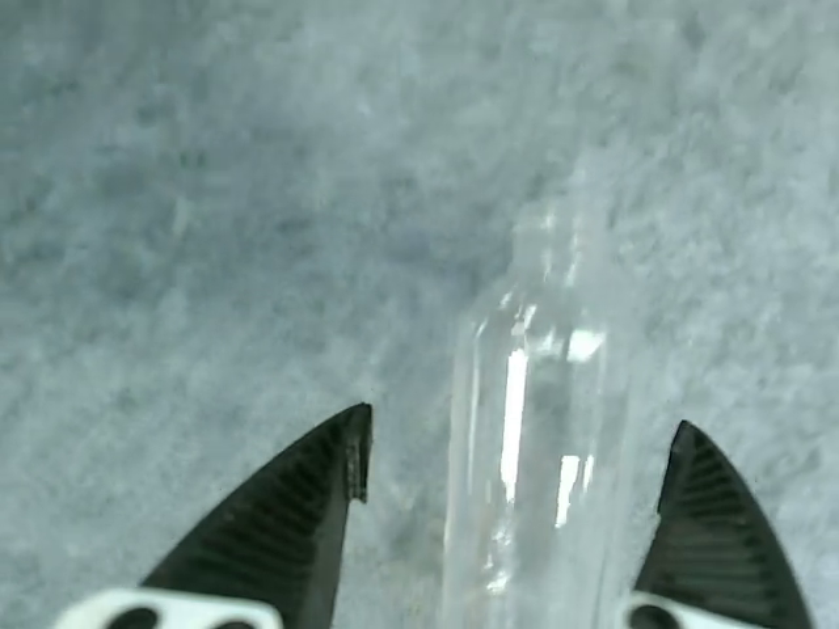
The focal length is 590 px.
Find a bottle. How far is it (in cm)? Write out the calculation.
Location: (543, 433)
Edge pixels: (452, 404), (626, 412)
Apparent size = sqrt((626 - 452)**2 + (412 - 404)**2) = 174 px
Actual size ~ 4.7 cm
Distance = focal length * actual size / apparent size = 590 * 4.7 / 174 = 15.9 cm
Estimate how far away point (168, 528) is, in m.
0.160
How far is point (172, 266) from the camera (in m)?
0.144
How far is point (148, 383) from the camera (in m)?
0.150
